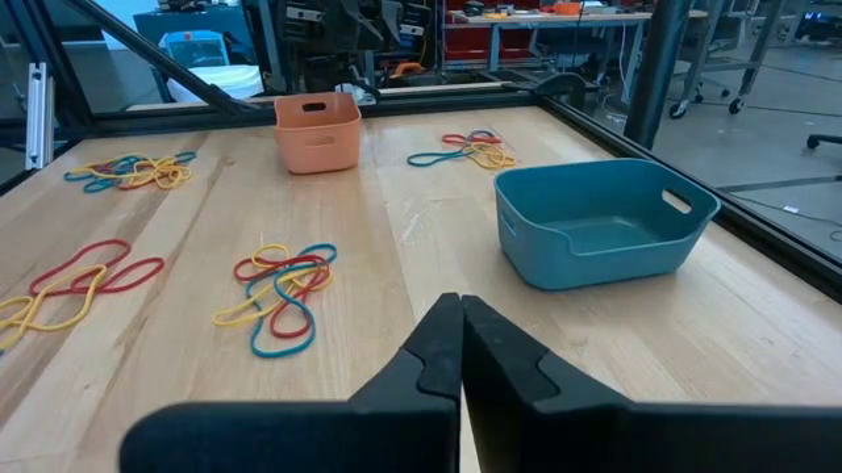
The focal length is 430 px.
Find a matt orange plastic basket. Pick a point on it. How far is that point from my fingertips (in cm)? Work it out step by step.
Where the fingertips would meet: pixel (463, 313), depth ~ 10.9 cm
Matt orange plastic basket: pixel (317, 129), depth ~ 47.2 cm
Ahead = object depth - fingertip depth = 47.2 - 10.9 = 36.3 cm
Right of the fingertips ~ -12.7 cm
Down from the fingertips ~ -14.2 cm
Distance = sqrt(ahead**2 + right**2 + down**2) = sqrt(36.3**2 + (-12.7)**2 + (-14.2)**2) = 41.0 cm
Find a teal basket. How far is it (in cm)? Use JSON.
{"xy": [592, 229], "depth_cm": 38.7}
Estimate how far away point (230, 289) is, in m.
0.329
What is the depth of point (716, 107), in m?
3.832
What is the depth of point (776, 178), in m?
2.588
